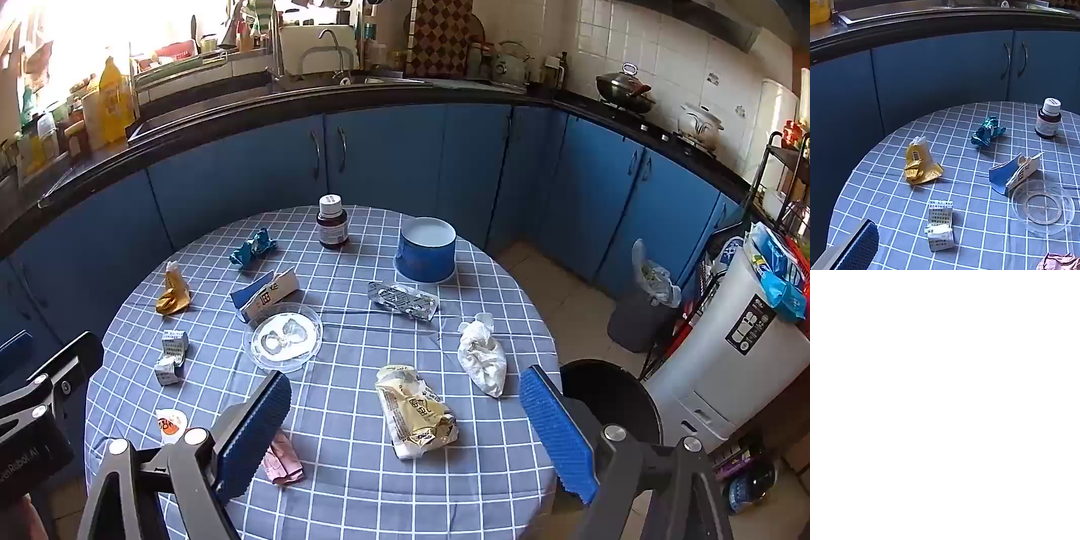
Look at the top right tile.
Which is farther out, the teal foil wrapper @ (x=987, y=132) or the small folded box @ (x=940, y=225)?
the teal foil wrapper
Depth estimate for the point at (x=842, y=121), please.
50.2 centimeters
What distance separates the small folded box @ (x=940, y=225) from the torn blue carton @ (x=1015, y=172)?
13.7 centimeters
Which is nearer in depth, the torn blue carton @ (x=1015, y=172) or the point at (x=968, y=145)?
the torn blue carton @ (x=1015, y=172)
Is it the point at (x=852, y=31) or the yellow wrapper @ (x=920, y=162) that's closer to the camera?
the yellow wrapper @ (x=920, y=162)
